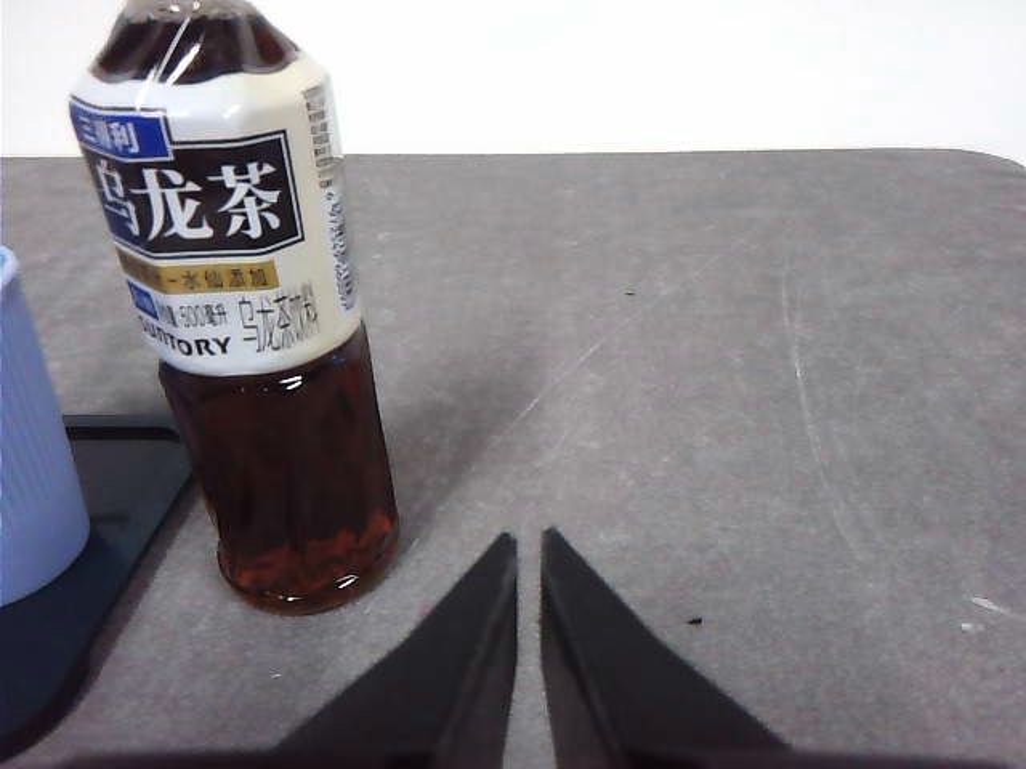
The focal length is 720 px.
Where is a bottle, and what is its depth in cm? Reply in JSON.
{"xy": [204, 116], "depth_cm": 15.9}
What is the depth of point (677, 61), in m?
0.634
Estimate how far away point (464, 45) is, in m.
0.624
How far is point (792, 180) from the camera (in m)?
0.618
